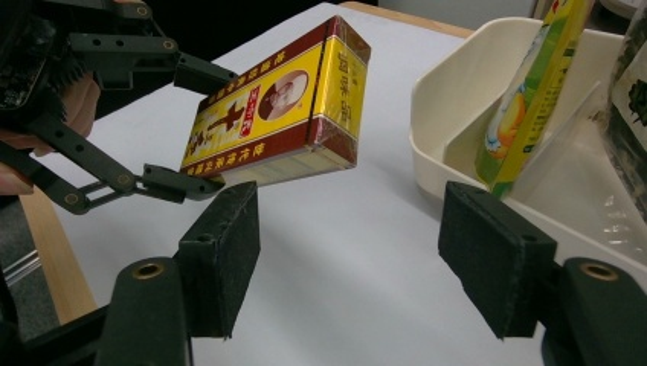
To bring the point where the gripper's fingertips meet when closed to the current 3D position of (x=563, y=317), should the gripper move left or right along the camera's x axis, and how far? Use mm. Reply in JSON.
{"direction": "right", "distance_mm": 37}

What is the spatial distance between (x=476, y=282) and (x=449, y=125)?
9.50 inches

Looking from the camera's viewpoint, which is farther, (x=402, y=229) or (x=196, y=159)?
(x=402, y=229)

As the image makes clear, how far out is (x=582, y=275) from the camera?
2.41 inches

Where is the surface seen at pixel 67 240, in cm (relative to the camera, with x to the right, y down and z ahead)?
(-24.4, 5.5, 31.5)

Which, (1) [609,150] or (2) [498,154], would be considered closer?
(2) [498,154]

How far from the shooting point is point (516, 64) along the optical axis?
28.4cm

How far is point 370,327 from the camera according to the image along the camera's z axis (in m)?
0.218

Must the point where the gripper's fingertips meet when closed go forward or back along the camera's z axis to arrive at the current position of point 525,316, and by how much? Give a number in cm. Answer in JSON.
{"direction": "back", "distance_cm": 4.2}

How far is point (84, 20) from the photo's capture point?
0.168 metres

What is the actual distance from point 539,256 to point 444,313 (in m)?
0.169

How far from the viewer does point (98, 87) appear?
0.206 metres

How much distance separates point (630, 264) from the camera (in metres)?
0.172

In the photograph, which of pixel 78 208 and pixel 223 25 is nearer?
pixel 78 208

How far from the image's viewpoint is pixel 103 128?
1.397 ft

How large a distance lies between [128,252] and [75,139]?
0.550 feet

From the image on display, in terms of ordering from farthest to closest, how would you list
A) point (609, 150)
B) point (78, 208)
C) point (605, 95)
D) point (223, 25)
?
point (223, 25), point (605, 95), point (609, 150), point (78, 208)

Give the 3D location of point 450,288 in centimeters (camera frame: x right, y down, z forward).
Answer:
(8.8, 7.3, 22.6)

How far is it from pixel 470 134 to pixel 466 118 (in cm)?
8.5

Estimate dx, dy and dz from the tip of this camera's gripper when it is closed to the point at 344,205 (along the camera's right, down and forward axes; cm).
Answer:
(1.0, 1.3, 17.4)

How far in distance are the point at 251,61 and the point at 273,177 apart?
386 millimetres

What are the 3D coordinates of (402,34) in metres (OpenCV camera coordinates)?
(0.112, -0.210, 0.466)

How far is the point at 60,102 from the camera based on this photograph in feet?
0.522

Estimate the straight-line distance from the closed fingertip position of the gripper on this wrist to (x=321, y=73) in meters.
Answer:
0.051

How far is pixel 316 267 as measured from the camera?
0.824 feet

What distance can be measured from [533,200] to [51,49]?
318mm

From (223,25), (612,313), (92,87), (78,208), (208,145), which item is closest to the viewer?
(612,313)
